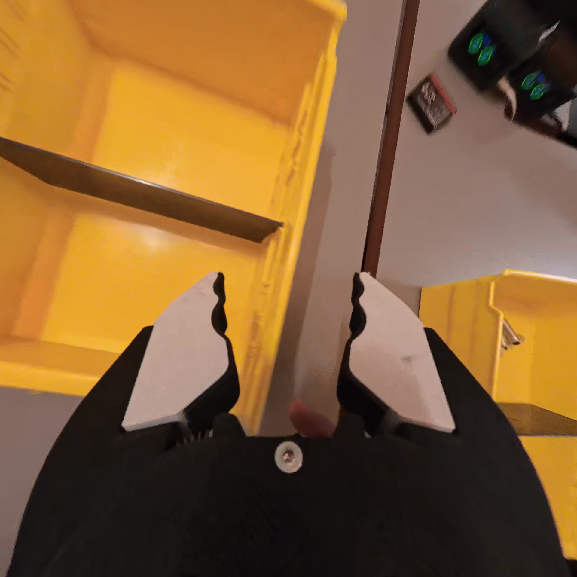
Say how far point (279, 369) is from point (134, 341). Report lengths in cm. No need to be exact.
19 centimeters
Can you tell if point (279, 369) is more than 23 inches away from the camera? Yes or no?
no
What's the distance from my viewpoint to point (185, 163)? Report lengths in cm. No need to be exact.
23 centimeters
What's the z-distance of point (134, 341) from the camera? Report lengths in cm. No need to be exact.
8 centimeters
